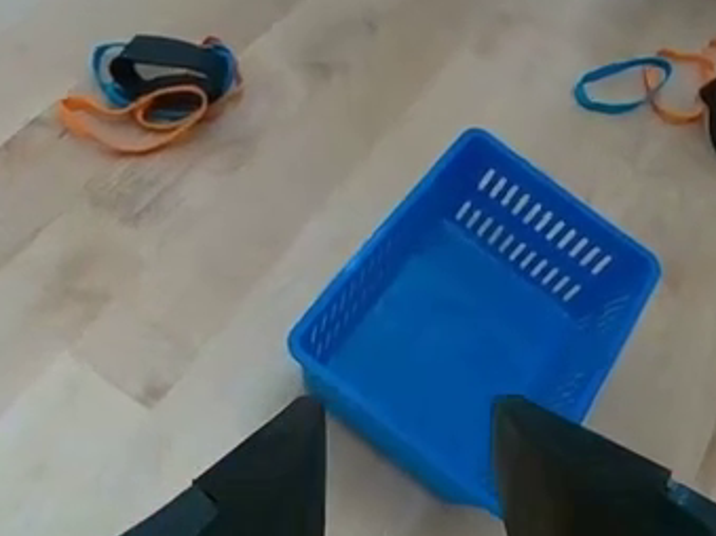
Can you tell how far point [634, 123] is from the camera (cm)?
Point [634, 123] lies at roughly 45.0 cm from the camera.

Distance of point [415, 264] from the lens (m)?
The z-distance from the camera to point [415, 264] is 0.355 m.

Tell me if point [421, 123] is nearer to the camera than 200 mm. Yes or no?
No

